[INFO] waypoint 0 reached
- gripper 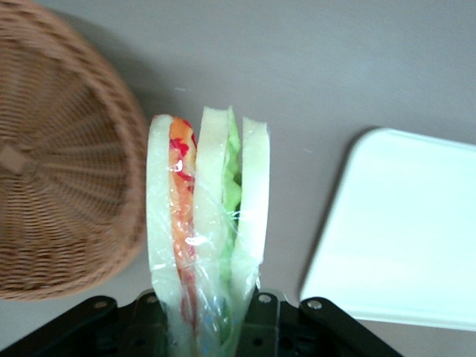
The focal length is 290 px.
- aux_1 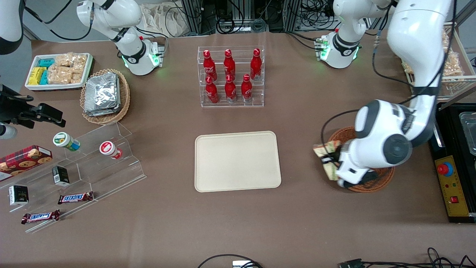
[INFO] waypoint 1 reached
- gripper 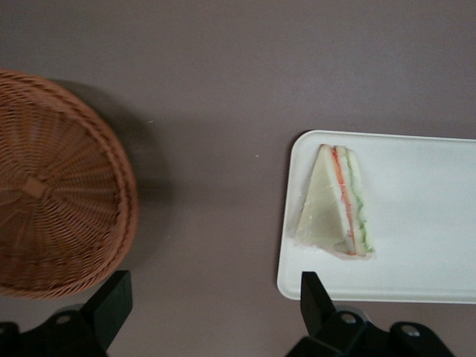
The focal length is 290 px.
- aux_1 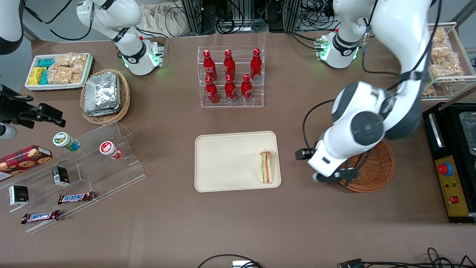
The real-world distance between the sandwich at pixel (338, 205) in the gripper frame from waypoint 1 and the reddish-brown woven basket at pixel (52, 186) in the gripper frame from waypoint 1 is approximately 370 millimeters.
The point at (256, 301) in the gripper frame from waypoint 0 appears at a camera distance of 115 millimeters.
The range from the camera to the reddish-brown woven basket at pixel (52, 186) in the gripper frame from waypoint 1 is 381 millimeters.
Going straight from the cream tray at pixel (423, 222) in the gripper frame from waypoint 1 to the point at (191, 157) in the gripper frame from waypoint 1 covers 358 millimeters.
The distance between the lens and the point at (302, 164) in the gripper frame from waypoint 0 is 322 millimeters.
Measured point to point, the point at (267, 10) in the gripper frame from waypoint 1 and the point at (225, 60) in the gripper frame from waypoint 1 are 77 millimeters apart.
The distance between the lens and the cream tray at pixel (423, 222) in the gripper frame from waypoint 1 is 432 millimeters.
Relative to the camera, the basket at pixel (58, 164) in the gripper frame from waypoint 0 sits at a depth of 287 millimeters.
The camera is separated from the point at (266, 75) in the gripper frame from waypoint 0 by 284 millimeters.
